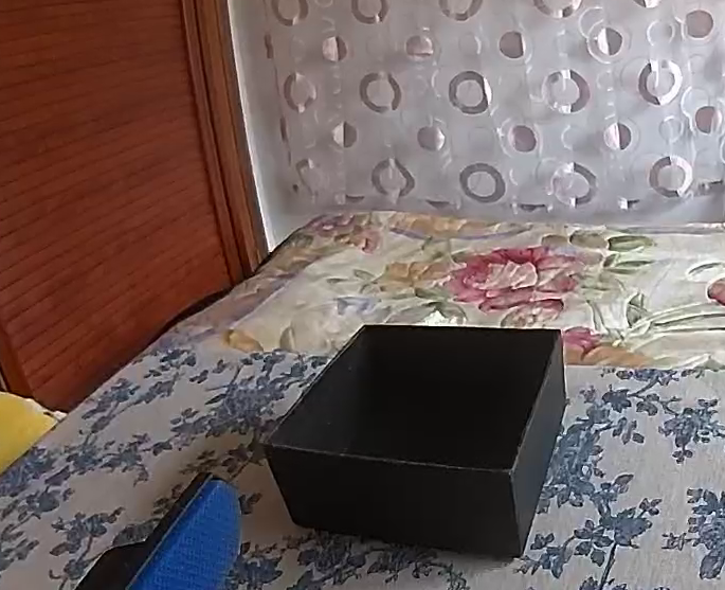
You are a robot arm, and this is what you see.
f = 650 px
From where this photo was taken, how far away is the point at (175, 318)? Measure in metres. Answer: The point at (175, 318) sits about 1.363 m away.
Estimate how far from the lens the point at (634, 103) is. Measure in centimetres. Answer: 193.2 cm from the camera.
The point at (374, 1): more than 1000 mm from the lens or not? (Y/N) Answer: Y
